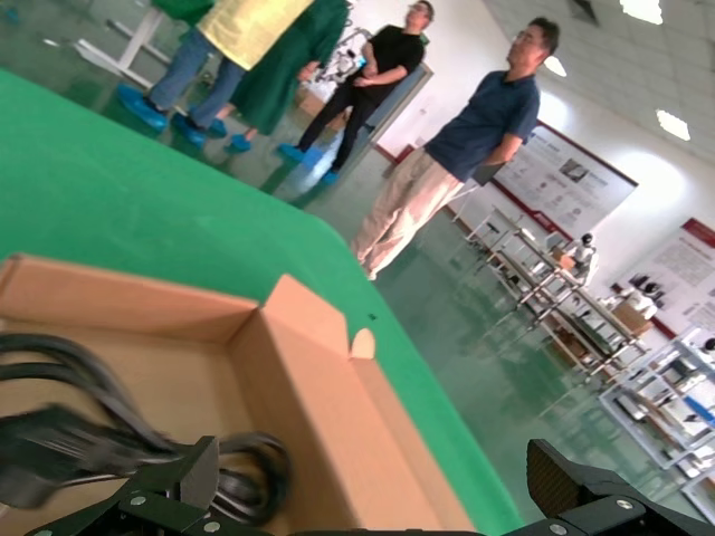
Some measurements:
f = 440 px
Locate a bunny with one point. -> not visible
From this vantage point, how far off is the cardboard wall near (325,414)? No need to be exact. Spell it out. -> thirty-four centimetres
